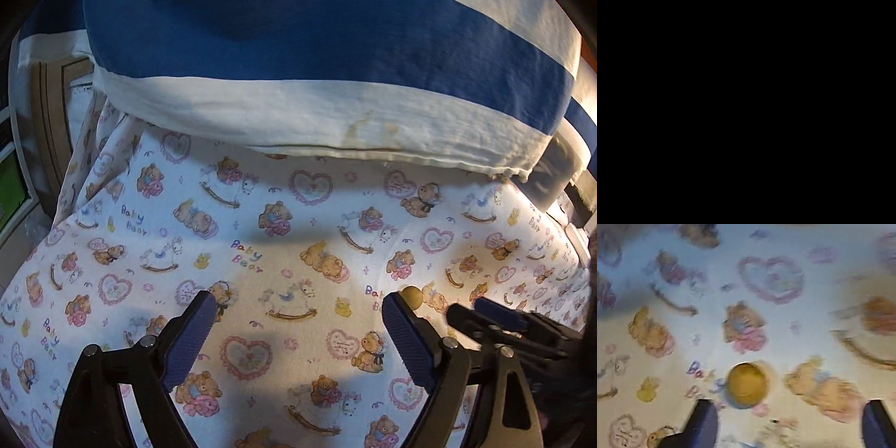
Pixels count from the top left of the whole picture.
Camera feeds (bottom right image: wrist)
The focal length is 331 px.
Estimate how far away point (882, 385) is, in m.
0.18
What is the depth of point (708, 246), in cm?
17.0
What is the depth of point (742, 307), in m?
0.19
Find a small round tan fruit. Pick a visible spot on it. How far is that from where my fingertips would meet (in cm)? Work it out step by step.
Where the fingertips would meet: pixel (792, 412), depth: about 12.9 cm
Small round tan fruit: pixel (746, 384), depth: about 17.6 cm
Forward = object depth - fingertip depth = 17.6 - 12.9 = 4.7 cm
Right of the fingertips: about -2.4 cm
Down from the fingertips: about -0.2 cm
Straight-line distance = sqrt(forward^2 + right^2 + down^2) = sqrt(4.7^2 + (-2.4)^2 + (-0.2)^2) = 5.3 cm
